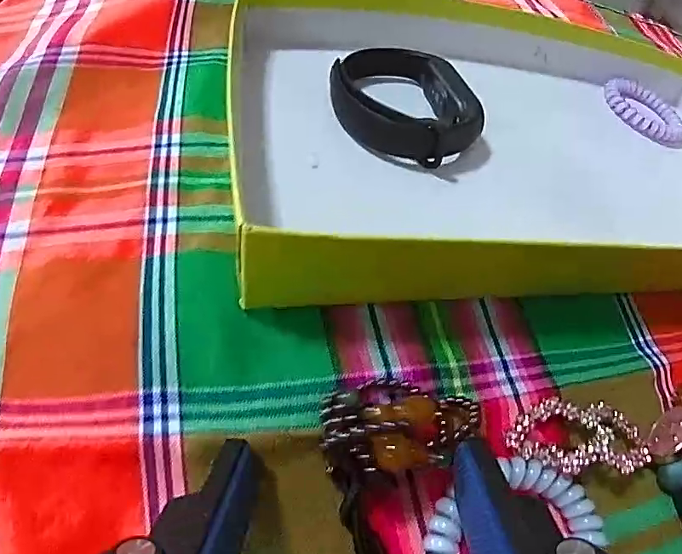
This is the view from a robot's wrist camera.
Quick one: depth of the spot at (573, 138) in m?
0.225 metres
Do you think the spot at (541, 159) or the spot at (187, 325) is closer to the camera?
The spot at (187, 325)
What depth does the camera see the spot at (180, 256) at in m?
0.153 metres
